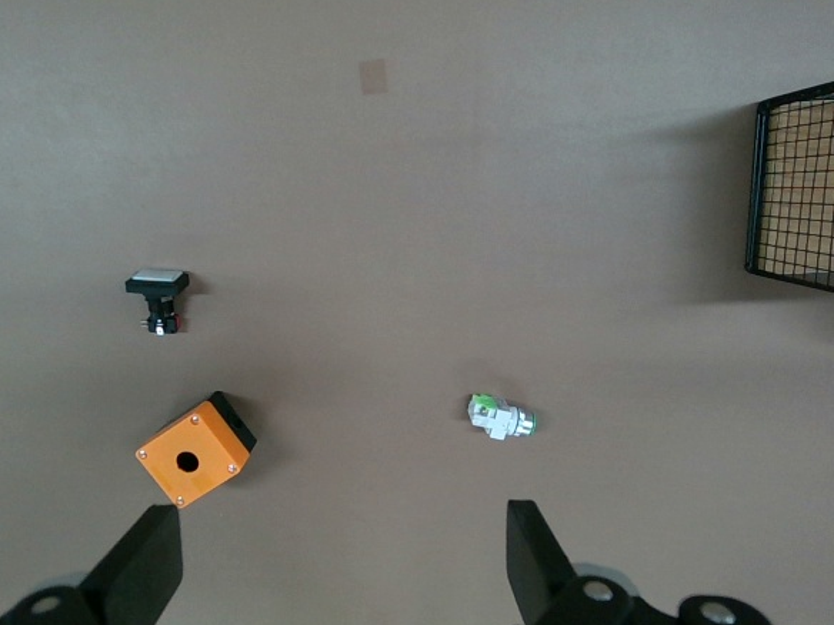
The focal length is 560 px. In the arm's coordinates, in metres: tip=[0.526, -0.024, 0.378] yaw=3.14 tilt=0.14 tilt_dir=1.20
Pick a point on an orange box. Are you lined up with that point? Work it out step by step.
Orange box: pixel (200, 450)
Going straight down, the gripper lands at: (390, 284)
Offset right in the image: about -0.180 m
Offset up in the image: about -0.145 m
Image right, in the arm's axes = (cos(yaw), sin(yaw)) = (cos(3.14), sin(3.14)) = (-1.000, 0.002)
Image up, in the arm's axes = (-sin(yaw), cos(yaw)) = (-0.002, -1.000)
Move = offset right * image right + offset up * image up = -0.180 * (-1.000, 0.002) + (-0.145) * (-0.002, -1.000) = (0.180, 0.145) m
Target = tip + move = (0.526, -0.024) + (0.180, 0.145) = (0.706, 0.121) m
Length of the move = sqrt(0.180^2 + 0.145^2) = 0.231 m
Lined up (within 0.02 m)? 0.231 >= 0.02, so no
